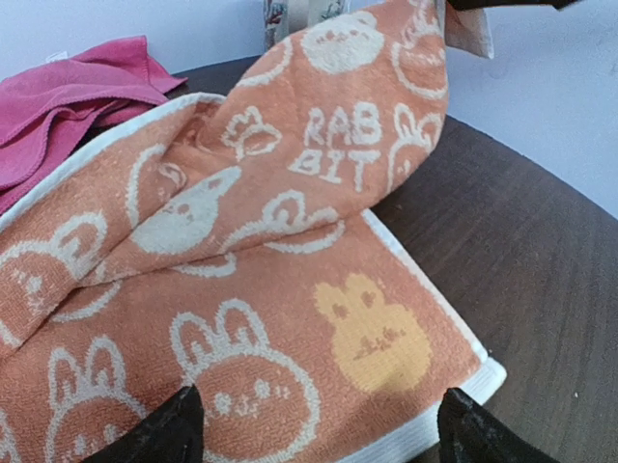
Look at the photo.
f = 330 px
Estimate how much forward motion is left before the fingertips draw even with the orange towel at (205, 248). (in m)
0.063 m.
Estimate how much forward motion is left before the fingertips draw even with the pink towel at (42, 135). (in m)
0.130 m.
Determine the lateral and vertical displacement of the end effector required to align it with the orange towel at (205, 248) in the end effector's frame. (in m)
Left by 0.052 m; up by 0.026 m.
how far to strafe and how far to raise or lower to aim at the pink towel at (42, 135)
(in m)
Left by 0.214 m; up by 0.087 m.
